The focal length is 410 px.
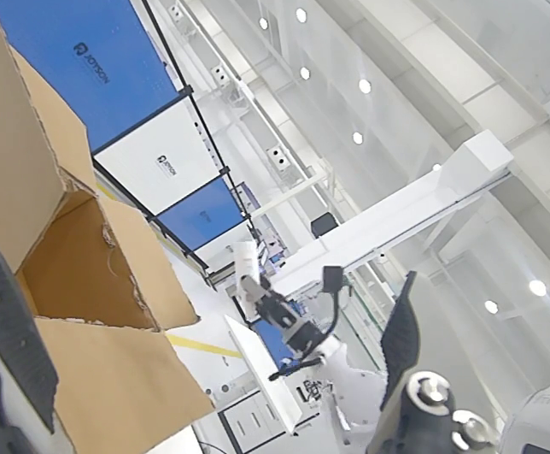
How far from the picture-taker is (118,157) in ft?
12.249

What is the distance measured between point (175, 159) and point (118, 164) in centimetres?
60.8

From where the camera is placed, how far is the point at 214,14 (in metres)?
7.583

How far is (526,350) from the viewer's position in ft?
20.360

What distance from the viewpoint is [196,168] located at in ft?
14.488

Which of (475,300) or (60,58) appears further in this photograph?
(475,300)

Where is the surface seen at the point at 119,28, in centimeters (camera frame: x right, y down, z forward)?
(-104.1, -135.2, 269.6)

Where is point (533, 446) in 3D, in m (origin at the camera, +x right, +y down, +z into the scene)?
(0.257, 0.219, 0.423)

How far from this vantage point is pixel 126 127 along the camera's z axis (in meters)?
3.483

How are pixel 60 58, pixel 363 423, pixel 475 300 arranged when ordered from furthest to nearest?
pixel 475 300
pixel 60 58
pixel 363 423

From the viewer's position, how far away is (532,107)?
199.09 inches

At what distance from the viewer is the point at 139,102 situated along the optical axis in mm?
3315

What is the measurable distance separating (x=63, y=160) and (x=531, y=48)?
5.571 meters

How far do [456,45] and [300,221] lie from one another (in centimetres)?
329.2

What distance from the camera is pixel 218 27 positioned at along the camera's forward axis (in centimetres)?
751.2

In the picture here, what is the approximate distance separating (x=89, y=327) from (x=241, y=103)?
7.342 meters

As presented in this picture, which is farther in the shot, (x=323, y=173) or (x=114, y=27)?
(x=323, y=173)

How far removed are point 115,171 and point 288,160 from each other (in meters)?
4.000

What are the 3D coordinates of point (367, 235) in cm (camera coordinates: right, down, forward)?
(126.0, 12.8, 593.2)

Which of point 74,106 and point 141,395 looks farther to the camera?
point 74,106

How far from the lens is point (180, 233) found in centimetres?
543.4

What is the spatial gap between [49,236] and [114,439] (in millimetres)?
431

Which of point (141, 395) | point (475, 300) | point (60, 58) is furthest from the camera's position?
point (475, 300)
